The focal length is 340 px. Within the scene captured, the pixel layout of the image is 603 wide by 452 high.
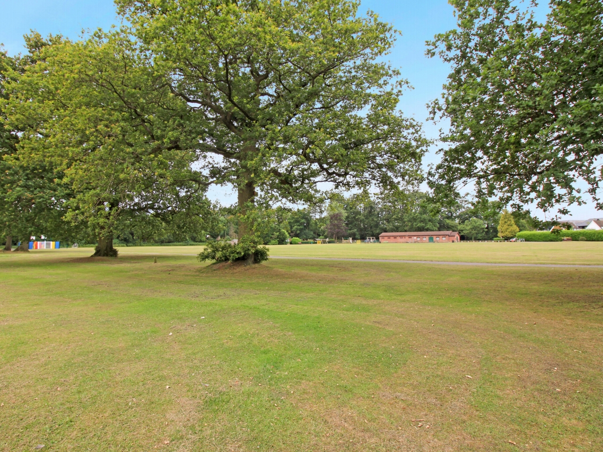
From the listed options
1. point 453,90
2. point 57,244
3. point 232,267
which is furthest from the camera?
point 57,244

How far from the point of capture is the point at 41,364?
15.2 feet

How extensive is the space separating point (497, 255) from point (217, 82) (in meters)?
26.0

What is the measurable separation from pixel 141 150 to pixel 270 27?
6912mm

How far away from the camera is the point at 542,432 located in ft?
10.7

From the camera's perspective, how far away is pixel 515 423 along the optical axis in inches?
134

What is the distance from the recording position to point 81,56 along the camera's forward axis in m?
12.9

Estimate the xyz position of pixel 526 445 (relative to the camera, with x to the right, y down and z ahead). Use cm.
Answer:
(197, 193, 306)

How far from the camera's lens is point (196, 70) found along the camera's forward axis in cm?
1325

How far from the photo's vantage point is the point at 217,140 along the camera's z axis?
53.3ft

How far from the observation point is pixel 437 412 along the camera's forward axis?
3556 mm

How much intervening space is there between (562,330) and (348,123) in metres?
9.85

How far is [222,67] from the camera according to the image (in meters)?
13.5

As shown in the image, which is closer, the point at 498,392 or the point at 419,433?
the point at 419,433

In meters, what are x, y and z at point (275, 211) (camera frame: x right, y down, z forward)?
(-1.02, -0.58, 13.03)

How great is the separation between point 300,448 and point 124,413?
1.87 m

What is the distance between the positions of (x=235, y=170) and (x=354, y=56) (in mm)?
6815

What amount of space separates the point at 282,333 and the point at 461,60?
10574mm

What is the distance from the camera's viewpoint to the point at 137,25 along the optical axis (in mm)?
12807

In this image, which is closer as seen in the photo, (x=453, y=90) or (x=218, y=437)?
(x=218, y=437)

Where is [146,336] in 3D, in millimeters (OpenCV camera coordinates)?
(-2841, 2012, 6081)

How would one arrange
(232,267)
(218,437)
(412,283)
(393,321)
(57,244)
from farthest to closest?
1. (57,244)
2. (232,267)
3. (412,283)
4. (393,321)
5. (218,437)
